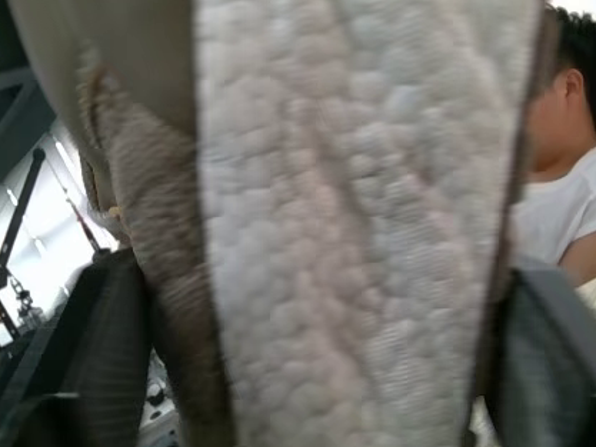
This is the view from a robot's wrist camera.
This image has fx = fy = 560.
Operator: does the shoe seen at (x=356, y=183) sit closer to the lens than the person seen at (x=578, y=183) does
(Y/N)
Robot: Y
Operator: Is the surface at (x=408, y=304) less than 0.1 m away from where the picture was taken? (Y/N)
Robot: Y
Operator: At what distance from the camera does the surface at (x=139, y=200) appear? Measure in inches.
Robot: about 3.2 in
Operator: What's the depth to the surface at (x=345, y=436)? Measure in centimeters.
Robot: about 7.7 cm
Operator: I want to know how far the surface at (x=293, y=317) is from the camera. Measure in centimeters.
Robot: about 7.6 cm
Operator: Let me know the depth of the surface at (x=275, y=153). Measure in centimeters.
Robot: about 7.3 cm
